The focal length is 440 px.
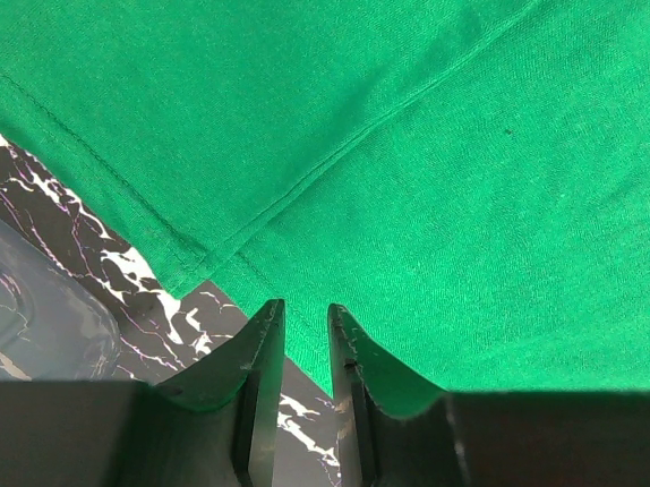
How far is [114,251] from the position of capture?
0.623 ft

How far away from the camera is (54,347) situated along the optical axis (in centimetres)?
22.2

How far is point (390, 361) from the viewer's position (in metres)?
0.09

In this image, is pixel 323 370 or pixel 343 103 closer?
pixel 343 103

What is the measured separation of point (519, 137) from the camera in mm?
144

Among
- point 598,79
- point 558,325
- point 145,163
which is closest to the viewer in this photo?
point 598,79

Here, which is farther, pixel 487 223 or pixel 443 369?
pixel 443 369

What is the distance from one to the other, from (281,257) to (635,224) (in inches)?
5.08

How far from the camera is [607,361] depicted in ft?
0.62

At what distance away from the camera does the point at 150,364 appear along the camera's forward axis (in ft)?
0.75

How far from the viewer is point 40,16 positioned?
0.14 meters

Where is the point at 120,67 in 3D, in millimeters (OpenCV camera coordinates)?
(-67, -58, 143)

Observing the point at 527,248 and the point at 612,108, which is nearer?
the point at 612,108

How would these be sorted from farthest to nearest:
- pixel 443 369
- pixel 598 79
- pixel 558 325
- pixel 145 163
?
pixel 443 369, pixel 558 325, pixel 145 163, pixel 598 79

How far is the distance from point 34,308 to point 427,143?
7.75 inches

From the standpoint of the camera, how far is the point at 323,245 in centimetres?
17.5

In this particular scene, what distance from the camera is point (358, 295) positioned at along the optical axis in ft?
0.61

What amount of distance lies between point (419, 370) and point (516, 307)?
54mm

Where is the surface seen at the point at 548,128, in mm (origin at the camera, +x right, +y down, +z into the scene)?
(71, -36, 142)

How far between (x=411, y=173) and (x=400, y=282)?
0.05 m

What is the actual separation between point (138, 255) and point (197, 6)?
0.10 m

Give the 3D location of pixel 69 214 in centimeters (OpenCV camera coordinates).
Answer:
(-10.7, -1.2, 18.2)

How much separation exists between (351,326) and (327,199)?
6.1 cm
